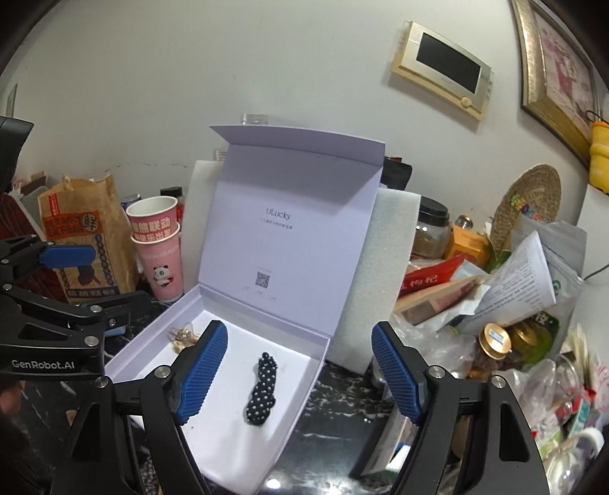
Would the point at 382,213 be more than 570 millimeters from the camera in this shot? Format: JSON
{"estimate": false}
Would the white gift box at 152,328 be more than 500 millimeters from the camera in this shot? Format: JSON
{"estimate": false}
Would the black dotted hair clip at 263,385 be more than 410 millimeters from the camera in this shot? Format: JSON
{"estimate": false}
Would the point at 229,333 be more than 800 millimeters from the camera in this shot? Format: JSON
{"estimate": false}
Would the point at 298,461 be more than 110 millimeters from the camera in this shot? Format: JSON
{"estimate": true}
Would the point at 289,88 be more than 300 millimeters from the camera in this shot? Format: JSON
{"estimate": true}
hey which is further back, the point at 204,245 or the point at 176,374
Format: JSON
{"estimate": "point at 204,245"}
